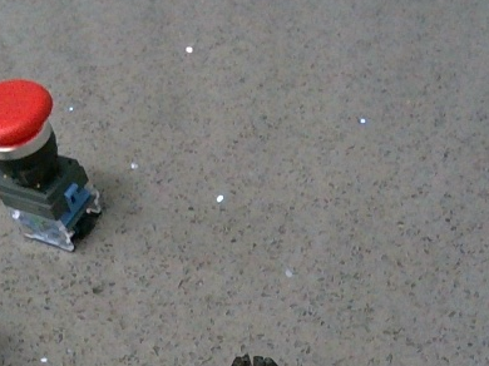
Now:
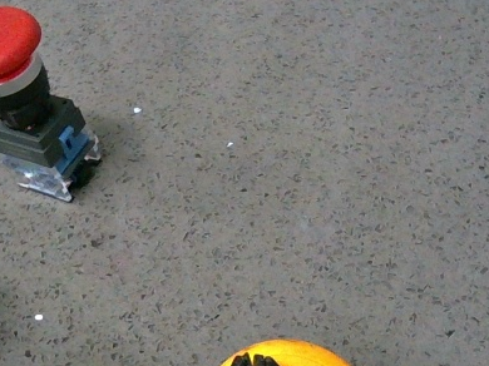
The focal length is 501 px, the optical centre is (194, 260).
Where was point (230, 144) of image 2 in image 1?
[220, 198]
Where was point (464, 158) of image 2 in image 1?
[432, 212]
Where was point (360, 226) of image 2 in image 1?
[340, 274]
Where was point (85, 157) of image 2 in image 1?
[87, 210]
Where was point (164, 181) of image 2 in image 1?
[160, 232]
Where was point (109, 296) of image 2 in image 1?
[110, 340]
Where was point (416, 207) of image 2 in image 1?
[390, 256]
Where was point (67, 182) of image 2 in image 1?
[70, 233]
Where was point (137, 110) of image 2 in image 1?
[134, 166]
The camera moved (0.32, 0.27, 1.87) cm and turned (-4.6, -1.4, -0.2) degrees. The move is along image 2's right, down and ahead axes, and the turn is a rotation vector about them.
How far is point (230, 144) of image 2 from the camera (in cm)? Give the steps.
Same point in image 1: (220, 198)
Lens distortion: small
With the camera's turn undone = (220, 198) rotated by (4.6, 1.4, 0.2) degrees = (233, 157)
Shift in y = 157 - 144 = 13 px
Pixels from centre = 157 - 260 = -103 px
Depth = (focal length · move down - pixels from centre · move ahead) / shift = (501 · 0.27 - (-103) · 1.87) / 13 = (135.27 - (-192.61)) / 13 = 327.88 / 13 = 25.2 cm
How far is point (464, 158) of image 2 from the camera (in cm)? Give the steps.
Same point in image 1: (432, 212)
Lens distortion: small
With the camera's turn undone = (432, 212) rotated by (4.6, 1.4, 0.2) degrees = (450, 171)
Shift in x = 450 - 464 = -14 px
Pixels from centre = 450 - 194 = 256 px
Depth = (focal length · move right - pixels from centre · move ahead) / shift = (501 · 0.32 - 256 · 1.87) / (-14) = (160.32 - 478.72) / (-14) = -318.4 / (-14) = 22.7 cm
